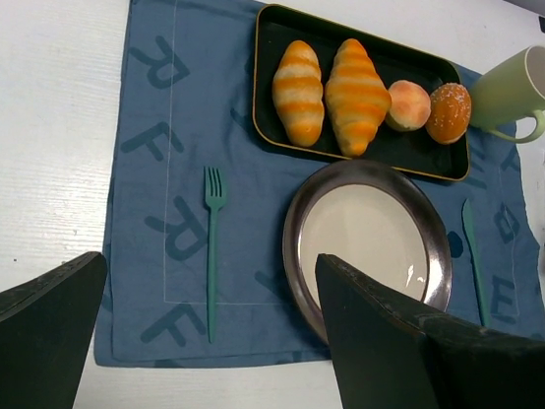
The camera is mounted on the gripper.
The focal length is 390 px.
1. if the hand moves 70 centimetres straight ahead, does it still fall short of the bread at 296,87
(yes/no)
no
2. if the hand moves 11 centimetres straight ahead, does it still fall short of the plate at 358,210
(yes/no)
yes
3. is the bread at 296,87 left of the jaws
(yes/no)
no
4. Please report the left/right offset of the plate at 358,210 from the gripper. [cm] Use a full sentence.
Centering the tool tip on the plate at 358,210 calls for a sideways translation of 16.2 centimetres to the right.
